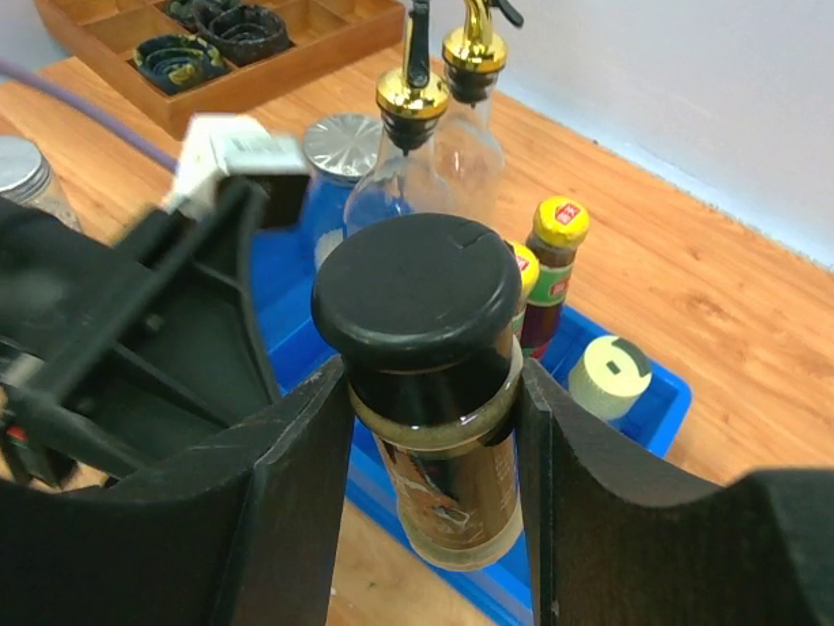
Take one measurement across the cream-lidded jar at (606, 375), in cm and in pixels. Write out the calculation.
Actual size ≈ 4.5 cm
Edge pixels: (581, 356), (638, 399)
Size in pixels = sqrt((638 - 581)^2 + (399 - 356)^2) = 71 px
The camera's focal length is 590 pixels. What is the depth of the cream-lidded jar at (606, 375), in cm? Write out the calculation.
Distance = focal length * actual size / size in pixels = 590 * 4.5 / 71 = 37.4 cm
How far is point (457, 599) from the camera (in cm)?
38.9
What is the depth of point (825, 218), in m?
0.641
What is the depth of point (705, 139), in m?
0.665
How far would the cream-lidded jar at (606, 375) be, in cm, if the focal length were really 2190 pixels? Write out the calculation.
Distance = focal length * actual size / size in pixels = 2190 * 4.5 / 71 = 138.8 cm
